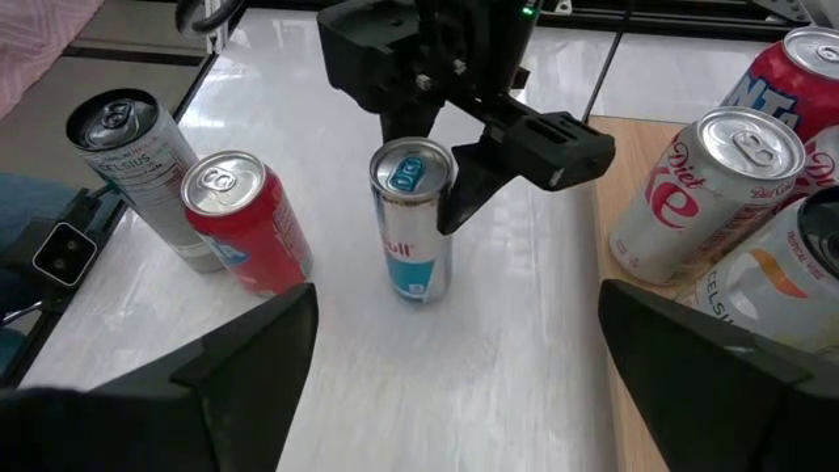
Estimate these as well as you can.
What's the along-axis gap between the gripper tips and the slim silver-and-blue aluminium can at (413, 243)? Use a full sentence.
The remaining forward travel before the fingers are even with the slim silver-and-blue aluminium can at (413, 243) is 0.155 meters.

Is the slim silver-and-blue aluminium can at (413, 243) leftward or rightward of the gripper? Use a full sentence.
Relative to the end effector, the slim silver-and-blue aluminium can at (413, 243) falls on the left.

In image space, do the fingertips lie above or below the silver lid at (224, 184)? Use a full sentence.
In the picture, the fingertips are below the silver lid at (224, 184).

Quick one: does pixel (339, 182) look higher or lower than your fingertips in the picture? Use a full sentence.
In the picture, pixel (339, 182) appears higher than the fingertips.

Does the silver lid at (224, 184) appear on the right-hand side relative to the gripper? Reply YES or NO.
NO

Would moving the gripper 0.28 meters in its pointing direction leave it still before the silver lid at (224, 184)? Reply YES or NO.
NO

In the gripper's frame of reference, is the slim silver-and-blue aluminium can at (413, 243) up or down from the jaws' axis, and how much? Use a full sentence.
The TCP, moving up or down in the tool frame to center on the slim silver-and-blue aluminium can at (413, 243), needs to go 0.043 meters down.

